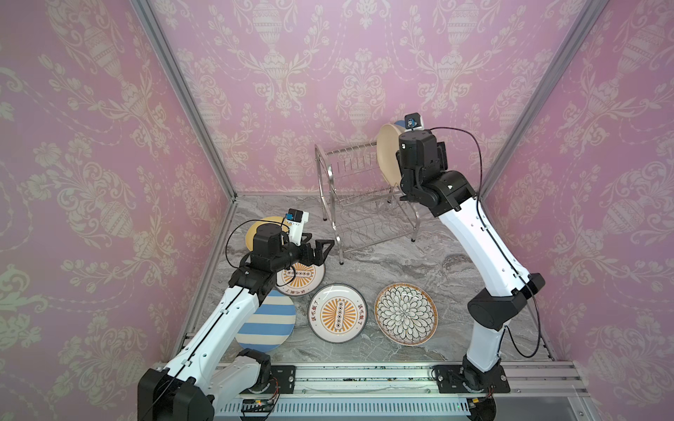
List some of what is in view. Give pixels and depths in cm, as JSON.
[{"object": "aluminium rail frame", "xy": [315, 390], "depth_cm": 74.3}, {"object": "small electronics board", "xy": [249, 405], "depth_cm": 74.6}]
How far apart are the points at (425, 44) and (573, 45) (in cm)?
42.1
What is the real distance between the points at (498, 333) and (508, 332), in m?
0.39
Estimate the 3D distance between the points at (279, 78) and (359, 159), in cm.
43.6
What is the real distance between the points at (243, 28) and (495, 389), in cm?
126.3
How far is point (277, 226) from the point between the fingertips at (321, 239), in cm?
18.6
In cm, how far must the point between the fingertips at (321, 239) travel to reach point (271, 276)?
22.7
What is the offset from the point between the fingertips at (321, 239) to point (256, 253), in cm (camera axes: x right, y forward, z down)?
-13.2, -18.6, 1.7
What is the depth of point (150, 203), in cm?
76.4
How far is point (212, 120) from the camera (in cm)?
98.8
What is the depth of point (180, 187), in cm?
90.2
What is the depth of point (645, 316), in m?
0.60
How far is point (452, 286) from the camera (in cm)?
94.2
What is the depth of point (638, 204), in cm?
61.3
